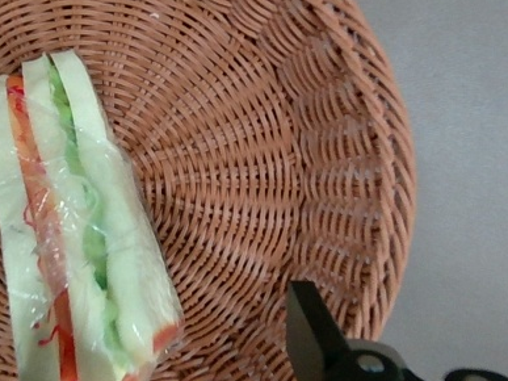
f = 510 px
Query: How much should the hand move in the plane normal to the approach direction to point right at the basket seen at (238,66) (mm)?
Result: Right: 42 mm, then up: 66 mm
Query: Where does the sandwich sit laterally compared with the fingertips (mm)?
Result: Left: 15 mm
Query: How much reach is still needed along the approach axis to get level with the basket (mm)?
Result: 102 mm
